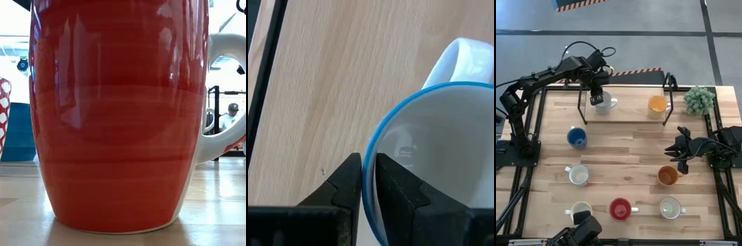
(1) What's the lateral misalignment of the white mug at (x=466, y=157) relative to the jaws?
Solution: right 5.7 cm
(2) Would moving the gripper 0.7 cm in its pointing direction leave it still before the white mug at (x=466, y=157)?
Solution: yes
